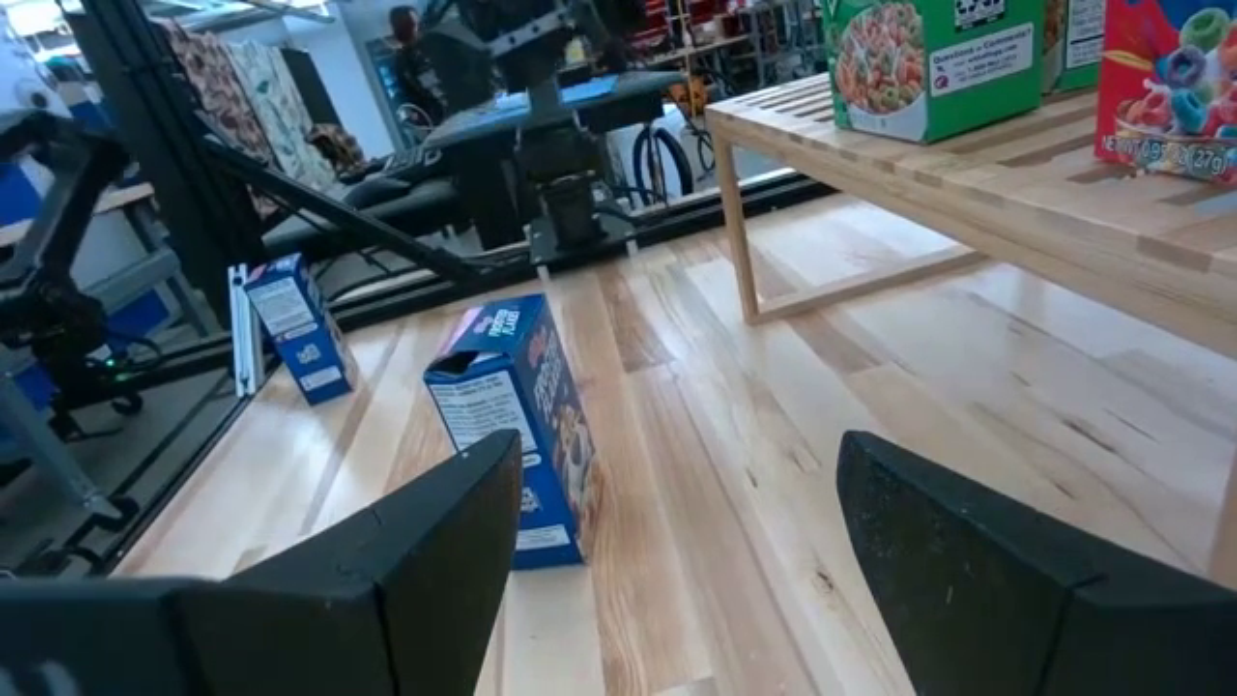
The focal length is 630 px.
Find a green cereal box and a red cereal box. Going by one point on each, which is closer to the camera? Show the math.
Green cereal box: pixel (934, 58), depth ≈ 20.2 cm
Red cereal box: pixel (1166, 132), depth ≈ 14.2 cm
Compare the depths: 14.2 < 20.2
Closer: red cereal box
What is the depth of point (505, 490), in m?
0.094
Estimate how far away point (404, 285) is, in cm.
77.1
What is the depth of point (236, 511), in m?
0.456
